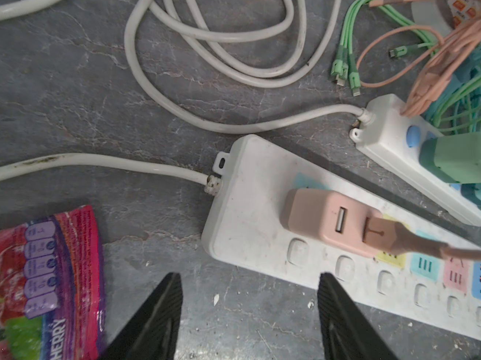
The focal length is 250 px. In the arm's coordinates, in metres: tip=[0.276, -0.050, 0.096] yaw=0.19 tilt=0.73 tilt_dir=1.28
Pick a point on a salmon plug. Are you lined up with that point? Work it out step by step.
Salmon plug: pixel (321, 219)
Going straight down, the gripper lands at: (210, 255)
Gap right in the picture ≈ 0.047 m
Gap up in the picture ≈ 0.021 m
Picture right, in the arm's axes = (cos(yaw), sin(yaw)) = (cos(0.19), sin(0.19)) = (0.982, 0.189)
Picture up, in the arm's axes = (-sin(yaw), cos(yaw)) = (-0.189, 0.982)
Move = gap right · picture right + gap up · picture up = 0.047 · (0.982, 0.189) + 0.021 · (-0.189, 0.982) = (0.042, 0.030) m
Target = tip + move = (0.276, -0.050) + (0.042, 0.030) = (0.318, -0.020) m
Length of the move = √(0.042² + 0.030²) = 0.052 m
Lined up (within 0.02 m)? 0.052 ≥ 0.02, so no
